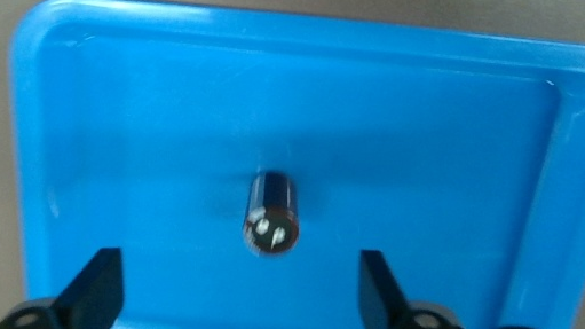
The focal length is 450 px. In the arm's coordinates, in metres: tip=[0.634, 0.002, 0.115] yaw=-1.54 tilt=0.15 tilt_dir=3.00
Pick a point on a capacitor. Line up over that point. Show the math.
Capacitor: pixel (270, 220)
Spot straight below the gripper: (256, 166)
Offset right in the picture ≈ 0.010 m
Offset up in the picture ≈ -0.013 m
Picture right, in the arm's axes = (cos(yaw), sin(yaw)) = (cos(-1.54), sin(-1.54)) = (0.031, -1.000)
Picture up, in the arm's axes = (-sin(yaw), cos(yaw)) = (1.000, 0.031)
Move = offset right × picture right + offset up × picture up = 0.010 × (0.031, -1.000) + (-0.013) × (1.000, 0.031) = (-0.013, -0.010) m
New position = tip + move = (0.634, 0.002) + (-0.013, -0.010) = (0.621, -0.008) m
Distance to move = √((-0.013)² + (-0.010)²) = 0.016 m
Lined up before moving (within 0.02 m)? 0.016 < 0.02, so yes
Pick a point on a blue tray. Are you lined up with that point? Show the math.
Blue tray: pixel (461, 154)
Spot straight below the gripper: (256, 166)
Offset right in the picture ≈ 0.126 m
Offset up in the picture ≈ 0.007 m
Picture right, in the arm's axes = (cos(yaw), sin(yaw)) = (cos(-1.54), sin(-1.54)) = (0.031, -1.000)
Picture up, in the arm's axes = (-sin(yaw), cos(yaw)) = (1.000, 0.031)
Move = offset right × picture right + offset up × picture up = 0.126 × (0.031, -1.000) + 0.007 × (1.000, 0.031) = (0.011, -0.126) m
New position = tip + move = (0.634, 0.002) + (0.011, -0.126) = (0.645, -0.124) m
Distance to move = √(0.011² + (-0.126)²) = 0.126 m
Lined up (within 0.02 m)? 0.126 ≥ 0.02, so no
